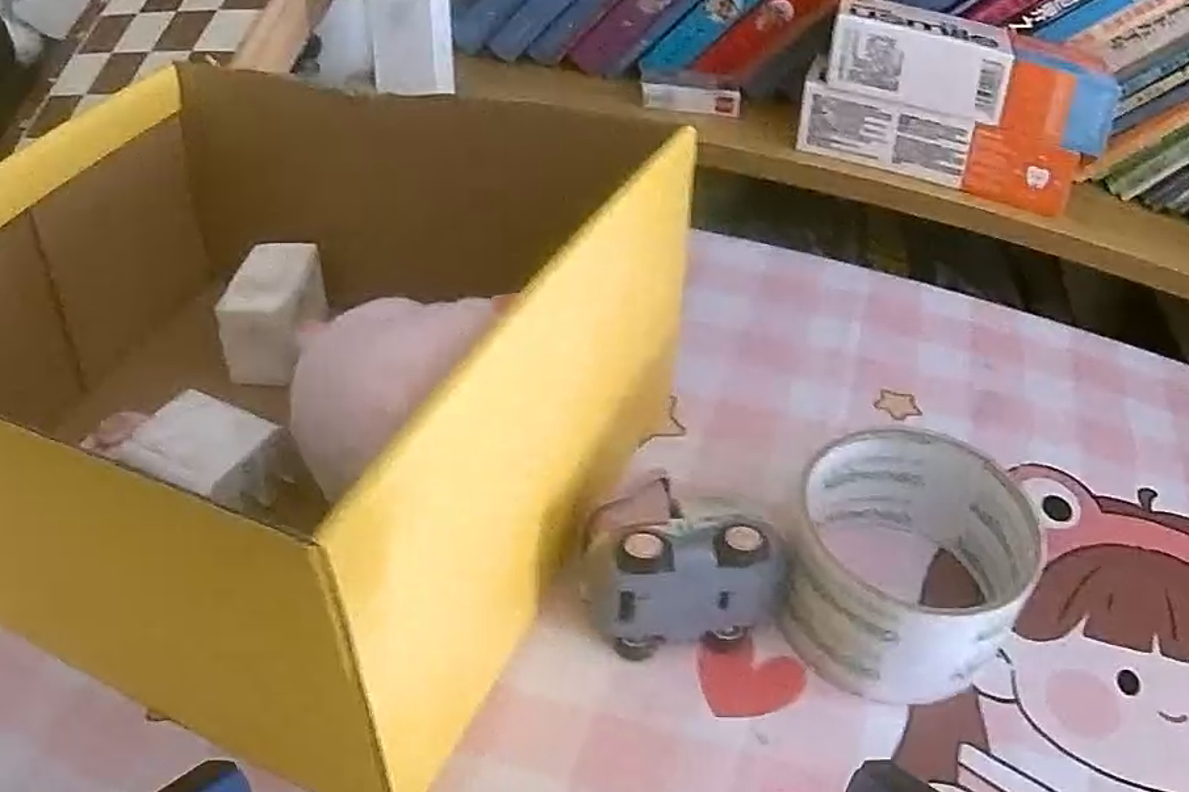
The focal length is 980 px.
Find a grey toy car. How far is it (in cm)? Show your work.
Location: (682, 583)
Endpoints: (587, 593), (785, 562)
Size in pixels = sqrt((785 - 587)^2 + (593 - 562)^2) = 200 px
True size ≈ 6.0 cm
Depth = focal length * true size / size in pixels = 980 * 6.0 / 200 = 29.4 cm
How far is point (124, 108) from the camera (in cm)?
35.8
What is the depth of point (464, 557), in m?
0.243
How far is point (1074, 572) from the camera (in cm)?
32.8
